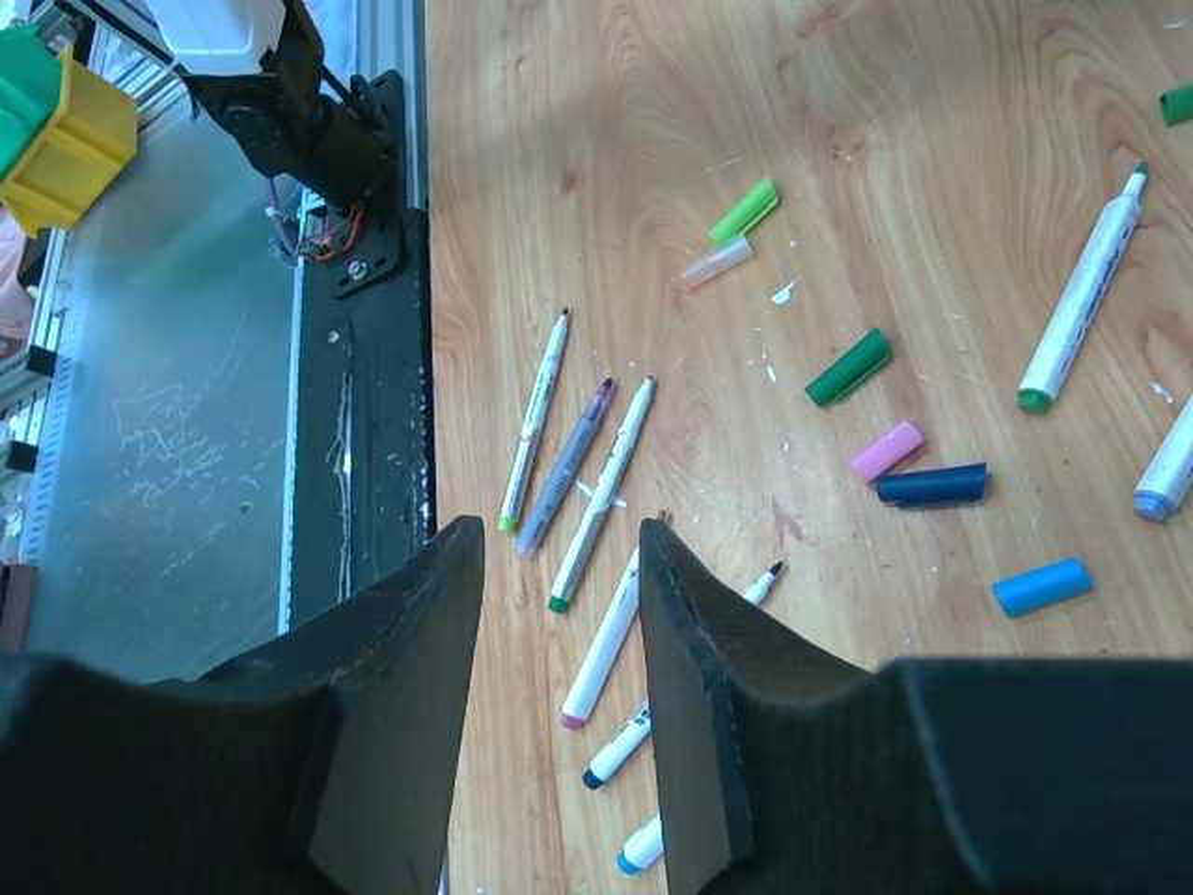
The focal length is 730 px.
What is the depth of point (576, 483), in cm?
39.0
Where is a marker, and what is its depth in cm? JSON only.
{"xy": [1100, 260], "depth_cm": 28.6}
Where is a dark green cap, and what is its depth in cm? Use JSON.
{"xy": [867, 355], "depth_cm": 32.1}
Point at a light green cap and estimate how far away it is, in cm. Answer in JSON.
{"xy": [759, 200], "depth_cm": 37.4}
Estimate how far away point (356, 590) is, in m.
0.45
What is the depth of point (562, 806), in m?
0.34
